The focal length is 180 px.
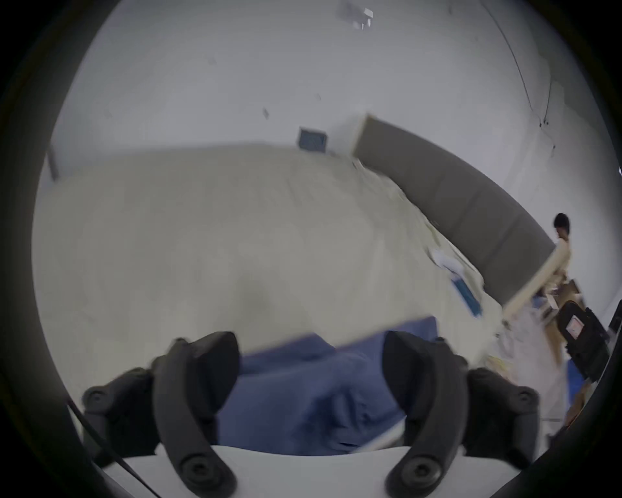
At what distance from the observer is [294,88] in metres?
0.740

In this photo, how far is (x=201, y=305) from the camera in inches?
9.53

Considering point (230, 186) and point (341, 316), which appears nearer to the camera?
point (341, 316)

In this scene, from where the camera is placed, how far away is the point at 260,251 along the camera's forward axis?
0.347 meters

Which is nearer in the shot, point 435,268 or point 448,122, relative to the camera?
point 435,268

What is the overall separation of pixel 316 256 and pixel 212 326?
0.773ft

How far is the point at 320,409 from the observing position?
0.175 metres

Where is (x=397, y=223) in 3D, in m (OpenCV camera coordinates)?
(0.281, -0.086, 0.558)

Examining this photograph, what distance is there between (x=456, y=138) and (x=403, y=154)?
135.8 cm

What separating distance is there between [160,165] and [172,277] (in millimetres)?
549

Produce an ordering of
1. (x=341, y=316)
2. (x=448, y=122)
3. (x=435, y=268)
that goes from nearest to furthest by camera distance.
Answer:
(x=341, y=316) < (x=435, y=268) < (x=448, y=122)

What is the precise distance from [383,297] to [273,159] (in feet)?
2.203

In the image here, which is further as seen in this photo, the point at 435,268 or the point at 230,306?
the point at 435,268

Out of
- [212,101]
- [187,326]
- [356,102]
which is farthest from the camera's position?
[356,102]

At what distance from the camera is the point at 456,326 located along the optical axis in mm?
328

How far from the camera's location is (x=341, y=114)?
3.050ft

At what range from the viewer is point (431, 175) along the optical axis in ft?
1.957

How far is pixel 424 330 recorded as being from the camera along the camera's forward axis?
296 millimetres

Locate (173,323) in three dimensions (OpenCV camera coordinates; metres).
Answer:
(-0.205, 0.108, 0.207)

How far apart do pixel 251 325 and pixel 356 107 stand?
1.262m

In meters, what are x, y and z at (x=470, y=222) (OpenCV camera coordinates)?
(0.544, -0.094, 0.472)

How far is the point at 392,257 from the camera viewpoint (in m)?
0.435

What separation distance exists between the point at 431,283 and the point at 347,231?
26.6 cm
